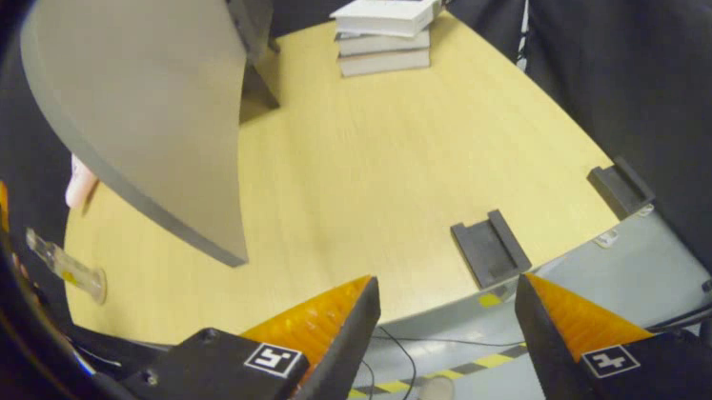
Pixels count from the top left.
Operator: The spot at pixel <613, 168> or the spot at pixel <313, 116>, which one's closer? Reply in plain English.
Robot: Measured from the camera, the closer of the spot at pixel <313, 116> and the spot at pixel <613, 168> is the spot at pixel <613, 168>.
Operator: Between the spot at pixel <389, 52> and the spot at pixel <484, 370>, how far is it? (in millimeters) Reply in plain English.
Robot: The estimated distance from the spot at pixel <389, 52> to the spot at pixel <484, 370> is 1072 mm.
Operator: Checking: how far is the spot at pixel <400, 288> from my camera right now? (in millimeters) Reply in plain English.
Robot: Relative to the camera, the spot at pixel <400, 288> sits at a depth of 289 mm.
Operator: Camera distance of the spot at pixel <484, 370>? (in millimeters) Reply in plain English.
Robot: The z-distance from the camera to the spot at pixel <484, 370> is 828 mm.
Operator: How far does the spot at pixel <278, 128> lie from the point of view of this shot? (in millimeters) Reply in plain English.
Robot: The camera sees the spot at pixel <278, 128> at a depth of 467 mm.
